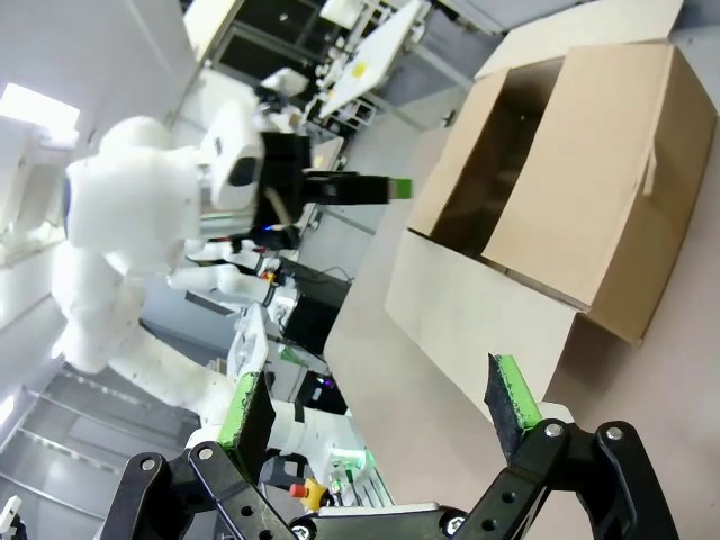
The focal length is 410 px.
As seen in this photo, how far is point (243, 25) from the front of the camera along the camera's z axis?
14.176 feet

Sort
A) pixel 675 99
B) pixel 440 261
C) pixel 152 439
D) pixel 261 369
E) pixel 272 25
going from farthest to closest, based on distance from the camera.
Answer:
1. pixel 272 25
2. pixel 152 439
3. pixel 261 369
4. pixel 440 261
5. pixel 675 99

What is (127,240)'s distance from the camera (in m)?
0.30

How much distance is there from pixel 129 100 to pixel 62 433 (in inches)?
122.33

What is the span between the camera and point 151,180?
0.29 metres

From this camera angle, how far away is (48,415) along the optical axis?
9.841 ft

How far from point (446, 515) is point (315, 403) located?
2.06m

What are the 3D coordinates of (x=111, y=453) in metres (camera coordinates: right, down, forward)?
(-2.358, 1.656, 3.130)

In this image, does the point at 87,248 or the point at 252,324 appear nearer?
the point at 87,248

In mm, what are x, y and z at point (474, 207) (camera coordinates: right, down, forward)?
(161, -102, 563)

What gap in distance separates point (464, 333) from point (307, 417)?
22.01 inches

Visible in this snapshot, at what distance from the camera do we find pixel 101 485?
277.4 cm

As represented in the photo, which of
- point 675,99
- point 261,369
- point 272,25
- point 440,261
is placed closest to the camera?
point 675,99

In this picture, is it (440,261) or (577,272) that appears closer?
(577,272)

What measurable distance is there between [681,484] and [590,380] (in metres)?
0.14

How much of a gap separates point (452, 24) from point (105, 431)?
5.17m

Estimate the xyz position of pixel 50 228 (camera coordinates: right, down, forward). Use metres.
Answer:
(-2.268, -0.365, 2.367)

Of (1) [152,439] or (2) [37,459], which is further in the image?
(1) [152,439]

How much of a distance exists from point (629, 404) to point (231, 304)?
212.4 cm

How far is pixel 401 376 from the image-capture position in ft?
2.15

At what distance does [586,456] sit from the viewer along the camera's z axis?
3.46 inches

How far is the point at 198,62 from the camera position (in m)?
4.24

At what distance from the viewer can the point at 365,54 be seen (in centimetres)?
208.1
